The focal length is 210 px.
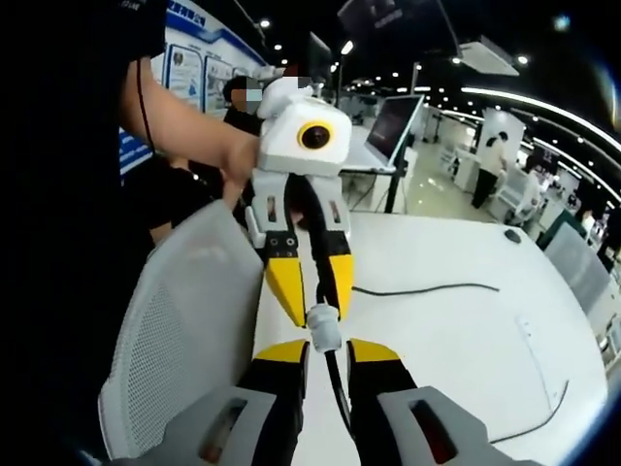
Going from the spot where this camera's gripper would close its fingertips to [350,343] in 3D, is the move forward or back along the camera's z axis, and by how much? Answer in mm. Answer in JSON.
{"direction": "back", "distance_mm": 22}

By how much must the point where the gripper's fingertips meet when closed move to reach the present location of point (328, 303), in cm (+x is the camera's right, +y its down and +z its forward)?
(0.2, -1.7, 1.7)

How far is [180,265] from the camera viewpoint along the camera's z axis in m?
0.238

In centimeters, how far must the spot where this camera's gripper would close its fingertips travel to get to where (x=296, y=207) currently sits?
12.2

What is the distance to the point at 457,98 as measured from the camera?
11.590 ft

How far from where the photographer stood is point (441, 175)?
3.793m

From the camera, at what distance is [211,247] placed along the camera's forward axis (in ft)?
0.981

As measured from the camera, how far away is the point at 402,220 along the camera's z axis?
60.2cm

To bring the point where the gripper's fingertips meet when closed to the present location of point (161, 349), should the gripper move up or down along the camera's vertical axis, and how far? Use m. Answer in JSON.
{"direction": "down", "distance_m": 0.065}

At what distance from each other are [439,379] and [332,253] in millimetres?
286

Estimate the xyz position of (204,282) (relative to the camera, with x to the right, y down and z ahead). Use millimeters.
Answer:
(-176, 62, 273)

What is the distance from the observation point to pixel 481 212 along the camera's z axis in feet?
8.665

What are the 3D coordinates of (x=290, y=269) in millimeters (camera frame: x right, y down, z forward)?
(-19, 19, 134)

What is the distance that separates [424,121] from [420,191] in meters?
3.078

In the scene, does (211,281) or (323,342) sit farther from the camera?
(211,281)

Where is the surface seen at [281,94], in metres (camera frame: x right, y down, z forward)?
(-0.030, -0.115, 0.129)

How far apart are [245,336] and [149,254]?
0.657 ft

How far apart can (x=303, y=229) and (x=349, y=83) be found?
528.6cm

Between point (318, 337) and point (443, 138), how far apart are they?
5.927m

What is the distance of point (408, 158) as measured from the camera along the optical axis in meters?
1.748

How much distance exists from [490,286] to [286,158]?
0.554 meters

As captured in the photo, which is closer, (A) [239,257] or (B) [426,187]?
(A) [239,257]

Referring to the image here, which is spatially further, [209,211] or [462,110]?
[462,110]

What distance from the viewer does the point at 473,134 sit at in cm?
356.6

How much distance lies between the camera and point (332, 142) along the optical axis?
0.482 feet

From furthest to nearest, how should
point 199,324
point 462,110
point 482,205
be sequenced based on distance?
1. point 462,110
2. point 482,205
3. point 199,324

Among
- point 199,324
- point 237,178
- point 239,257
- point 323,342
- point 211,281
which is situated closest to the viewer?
point 323,342
